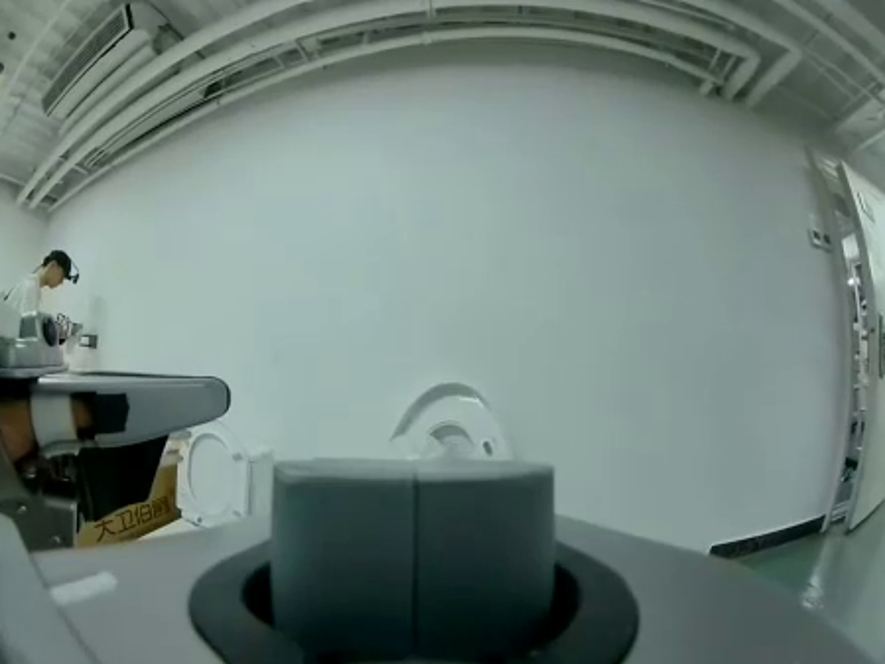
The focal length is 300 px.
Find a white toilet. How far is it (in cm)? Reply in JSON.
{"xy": [448, 420], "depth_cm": 88.2}
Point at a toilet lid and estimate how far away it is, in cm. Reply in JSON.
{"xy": [211, 465], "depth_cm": 89.8}
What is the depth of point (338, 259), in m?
1.061
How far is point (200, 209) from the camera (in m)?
1.223
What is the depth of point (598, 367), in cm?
88.5
